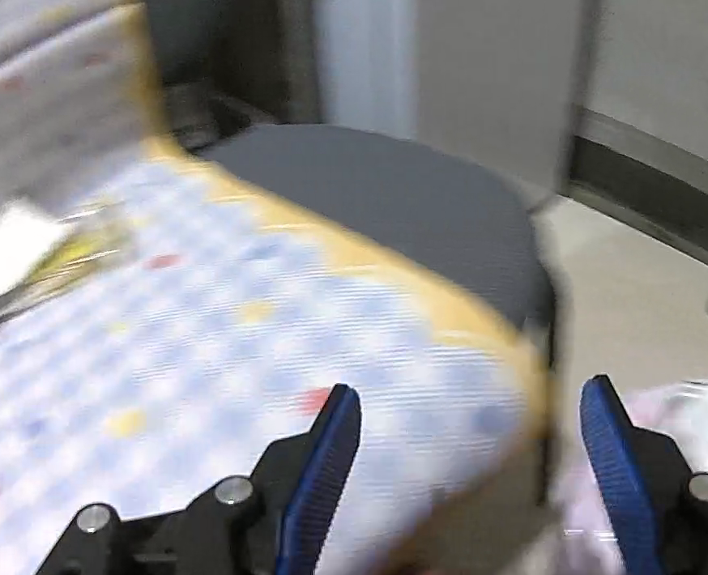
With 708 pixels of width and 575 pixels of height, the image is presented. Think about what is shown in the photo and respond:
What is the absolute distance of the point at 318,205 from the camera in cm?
34.0

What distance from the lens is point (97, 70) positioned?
0.381 m

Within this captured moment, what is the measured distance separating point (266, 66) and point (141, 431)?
0.643 metres

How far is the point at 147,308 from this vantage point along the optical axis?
0.954 feet

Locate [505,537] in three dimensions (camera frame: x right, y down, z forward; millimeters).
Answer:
(184, 334, 581)

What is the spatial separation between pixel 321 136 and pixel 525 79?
20.75 inches

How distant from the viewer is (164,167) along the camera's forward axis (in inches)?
17.58

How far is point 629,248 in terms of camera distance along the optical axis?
0.970m

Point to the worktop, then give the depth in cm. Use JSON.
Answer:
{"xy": [212, 342], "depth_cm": 25.9}

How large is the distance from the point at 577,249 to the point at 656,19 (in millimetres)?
531

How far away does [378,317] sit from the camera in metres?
0.253

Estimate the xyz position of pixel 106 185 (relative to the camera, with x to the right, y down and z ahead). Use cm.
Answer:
(-24.7, -9.4, 44.0)

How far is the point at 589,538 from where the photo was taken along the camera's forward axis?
0.318 metres

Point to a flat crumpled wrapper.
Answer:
(13,266)

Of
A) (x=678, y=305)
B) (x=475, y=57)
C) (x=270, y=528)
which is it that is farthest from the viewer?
(x=678, y=305)

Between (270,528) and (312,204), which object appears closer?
(270,528)

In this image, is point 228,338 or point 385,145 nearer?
point 228,338

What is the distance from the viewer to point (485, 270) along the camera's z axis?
26.9 cm

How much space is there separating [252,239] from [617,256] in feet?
2.910
